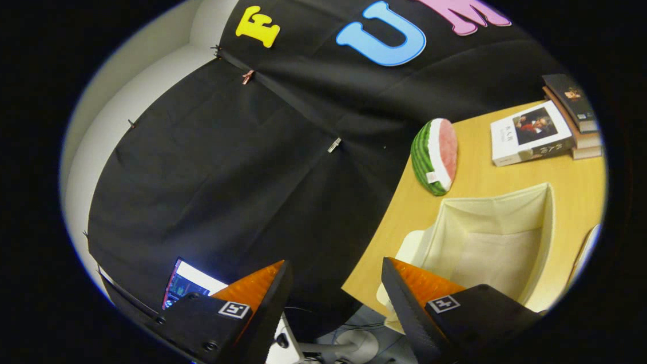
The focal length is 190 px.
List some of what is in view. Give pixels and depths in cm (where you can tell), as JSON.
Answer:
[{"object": "white shoe", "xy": [409, 250], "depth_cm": 46.4}, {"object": "lit screen", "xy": [185, 284]}, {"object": "wooden table", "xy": [480, 181], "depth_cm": 37.7}, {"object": "watermelon-slice cushion", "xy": [436, 156], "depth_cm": 44.8}, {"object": "storage box", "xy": [497, 241]}]

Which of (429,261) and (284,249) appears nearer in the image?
(429,261)

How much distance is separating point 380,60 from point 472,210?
0.72m

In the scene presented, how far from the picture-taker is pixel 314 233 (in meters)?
0.95

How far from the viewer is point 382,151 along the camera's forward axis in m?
0.99

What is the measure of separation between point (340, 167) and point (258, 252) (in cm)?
68.8

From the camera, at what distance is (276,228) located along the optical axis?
89.7cm

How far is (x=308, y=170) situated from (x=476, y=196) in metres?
0.79

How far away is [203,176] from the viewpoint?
811mm

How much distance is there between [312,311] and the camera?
89.4 centimetres

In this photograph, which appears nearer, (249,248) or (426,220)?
(426,220)

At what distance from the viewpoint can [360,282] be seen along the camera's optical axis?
20.80 inches

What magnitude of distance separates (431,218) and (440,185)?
4.45 inches

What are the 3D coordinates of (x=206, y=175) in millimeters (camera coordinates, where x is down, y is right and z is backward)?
(-38, -593, -815)

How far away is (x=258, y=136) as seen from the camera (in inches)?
36.06

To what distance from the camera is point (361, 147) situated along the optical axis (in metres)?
1.03

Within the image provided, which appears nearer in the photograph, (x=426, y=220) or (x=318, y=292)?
(x=426, y=220)

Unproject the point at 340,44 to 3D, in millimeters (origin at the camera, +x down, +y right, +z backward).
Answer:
(-671, 55, -588)
